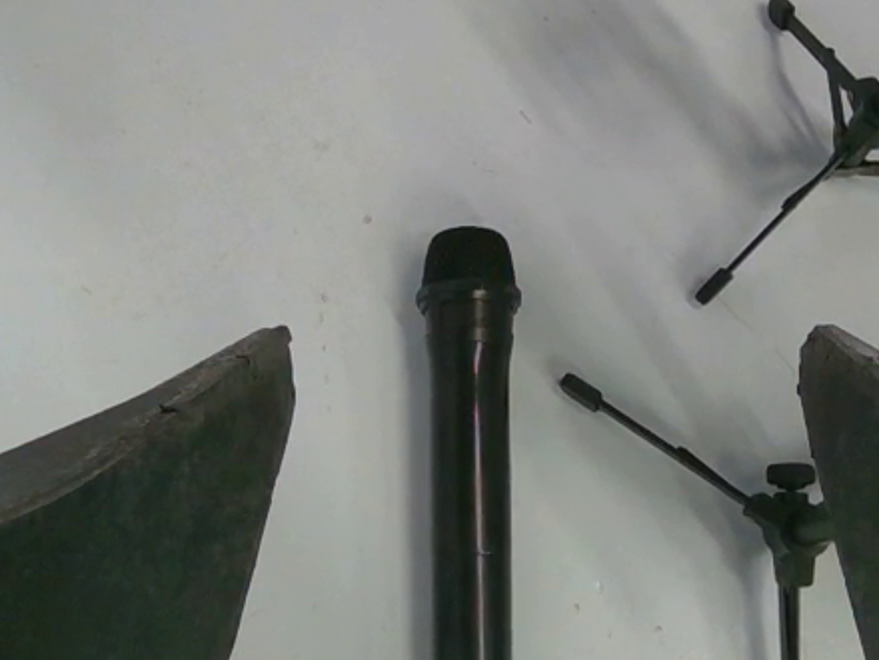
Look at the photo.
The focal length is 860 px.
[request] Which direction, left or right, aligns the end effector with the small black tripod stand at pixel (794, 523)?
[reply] right
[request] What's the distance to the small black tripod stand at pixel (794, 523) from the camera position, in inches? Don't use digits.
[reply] fifteen inches
